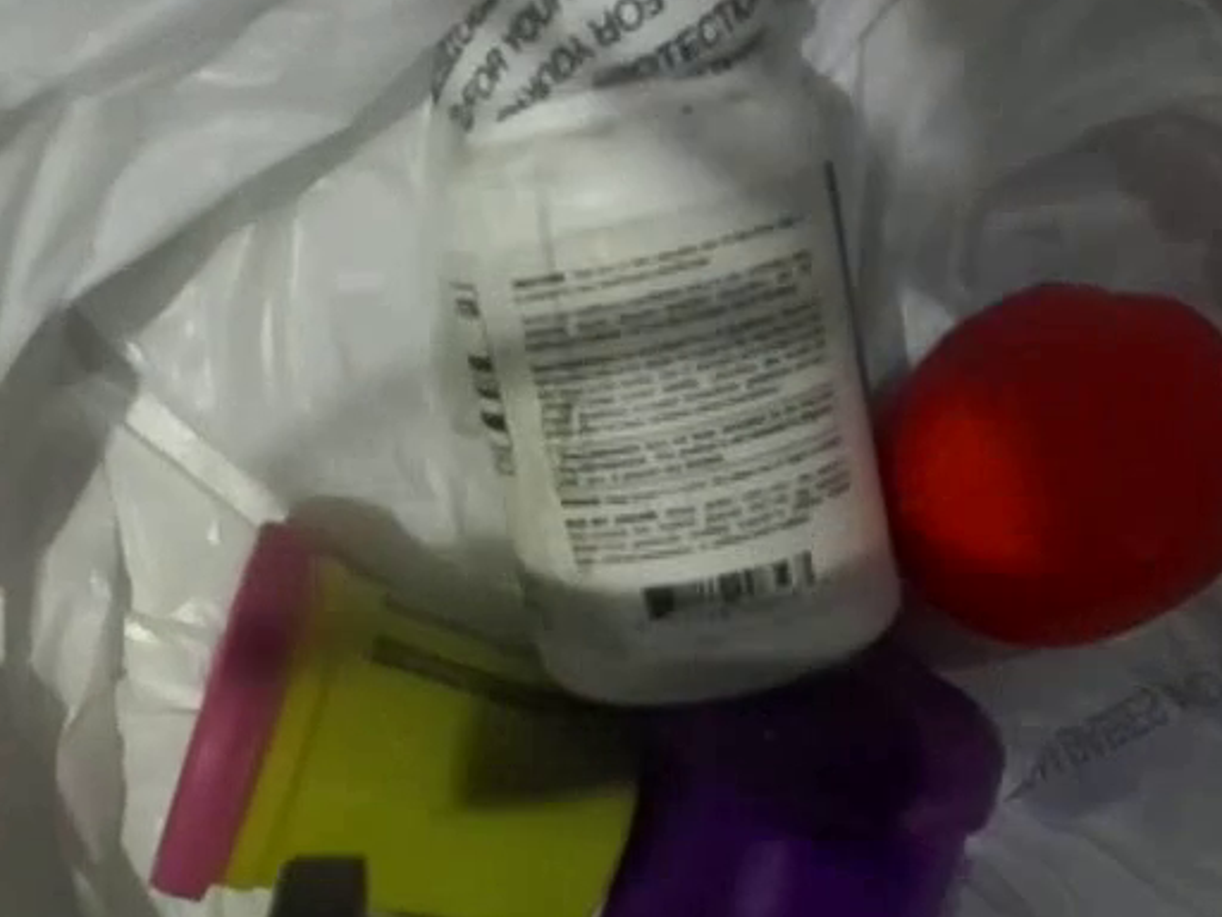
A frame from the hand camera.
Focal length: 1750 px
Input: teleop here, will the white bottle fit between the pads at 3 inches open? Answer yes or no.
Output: Yes.
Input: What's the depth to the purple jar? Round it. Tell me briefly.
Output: Somewhere near 8 inches.
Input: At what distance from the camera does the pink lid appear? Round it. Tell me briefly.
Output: I'd estimate 8 inches.
